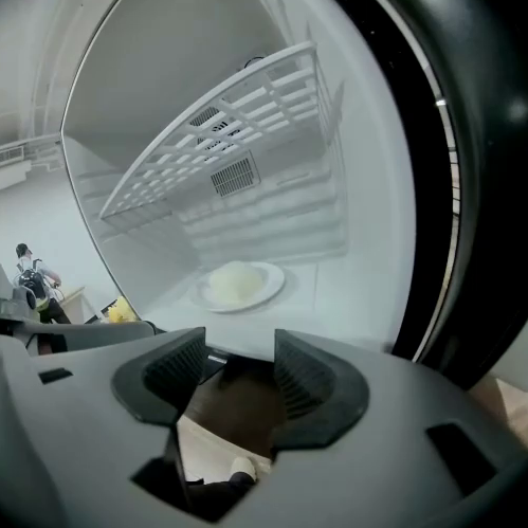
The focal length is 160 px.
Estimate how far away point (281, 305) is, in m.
0.193
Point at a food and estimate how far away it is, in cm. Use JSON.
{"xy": [236, 283], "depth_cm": 22.5}
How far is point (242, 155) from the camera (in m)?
0.265
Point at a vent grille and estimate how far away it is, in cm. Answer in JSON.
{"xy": [240, 175], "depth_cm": 28.4}
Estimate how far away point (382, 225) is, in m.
0.070
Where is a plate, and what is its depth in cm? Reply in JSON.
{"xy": [203, 297], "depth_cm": 25.8}
